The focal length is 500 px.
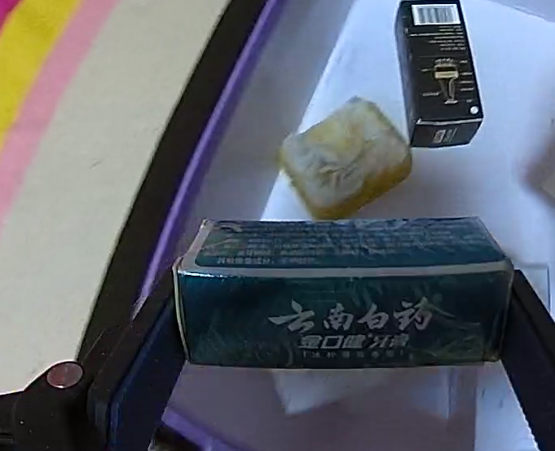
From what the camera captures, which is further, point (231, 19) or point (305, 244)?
point (231, 19)

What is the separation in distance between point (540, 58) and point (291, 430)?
27.8cm

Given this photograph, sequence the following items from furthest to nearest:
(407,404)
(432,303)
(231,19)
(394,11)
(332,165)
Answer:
(394,11)
(332,165)
(231,19)
(407,404)
(432,303)

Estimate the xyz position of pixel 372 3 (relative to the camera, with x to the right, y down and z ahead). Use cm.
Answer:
(6.4, -15.2, 31.6)

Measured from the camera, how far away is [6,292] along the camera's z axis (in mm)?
196

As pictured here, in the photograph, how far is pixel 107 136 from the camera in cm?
20.5

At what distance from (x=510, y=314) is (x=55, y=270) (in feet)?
0.56

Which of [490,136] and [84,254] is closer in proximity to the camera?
[84,254]

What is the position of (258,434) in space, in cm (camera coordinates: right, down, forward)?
(-0.9, 8.2, 18.3)

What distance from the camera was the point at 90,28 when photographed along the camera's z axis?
22.1 centimetres

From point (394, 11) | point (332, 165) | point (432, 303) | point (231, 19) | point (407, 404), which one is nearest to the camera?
point (432, 303)

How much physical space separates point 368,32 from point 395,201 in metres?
0.12

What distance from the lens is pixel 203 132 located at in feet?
0.65

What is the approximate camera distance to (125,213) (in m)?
0.20

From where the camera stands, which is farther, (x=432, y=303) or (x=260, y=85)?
(x=260, y=85)

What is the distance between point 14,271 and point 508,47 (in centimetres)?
32.1

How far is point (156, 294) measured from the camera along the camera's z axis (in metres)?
0.10

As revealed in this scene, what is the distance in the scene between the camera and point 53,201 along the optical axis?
202 millimetres

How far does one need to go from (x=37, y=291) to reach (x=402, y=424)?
0.16 m

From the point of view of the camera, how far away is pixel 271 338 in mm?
100

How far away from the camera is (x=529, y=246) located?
0.27m

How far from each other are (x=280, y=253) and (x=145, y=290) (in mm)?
90

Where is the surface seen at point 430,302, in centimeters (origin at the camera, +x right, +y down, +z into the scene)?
(2.9, 1.6, 9.4)
